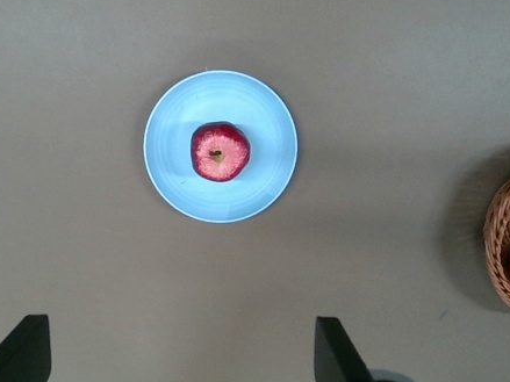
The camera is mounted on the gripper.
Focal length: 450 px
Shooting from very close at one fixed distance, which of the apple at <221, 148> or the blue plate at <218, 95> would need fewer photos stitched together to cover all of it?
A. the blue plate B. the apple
B. the apple
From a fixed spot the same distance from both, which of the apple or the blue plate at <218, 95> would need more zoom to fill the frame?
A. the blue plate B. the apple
B. the apple
